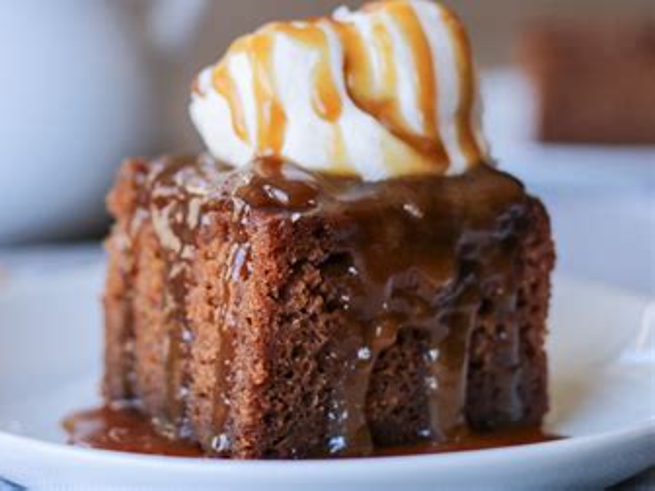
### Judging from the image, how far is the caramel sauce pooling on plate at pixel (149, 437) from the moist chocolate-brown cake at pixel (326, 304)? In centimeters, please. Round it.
Somewhere around 5 cm.

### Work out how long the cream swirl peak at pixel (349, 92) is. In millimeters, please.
around 51 mm

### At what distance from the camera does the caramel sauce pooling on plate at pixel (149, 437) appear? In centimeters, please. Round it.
Roughly 45 cm from the viewpoint.

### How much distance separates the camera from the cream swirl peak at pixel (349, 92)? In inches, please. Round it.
Close to 17 in.

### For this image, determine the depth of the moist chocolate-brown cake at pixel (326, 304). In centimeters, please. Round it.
It's 42 cm away.

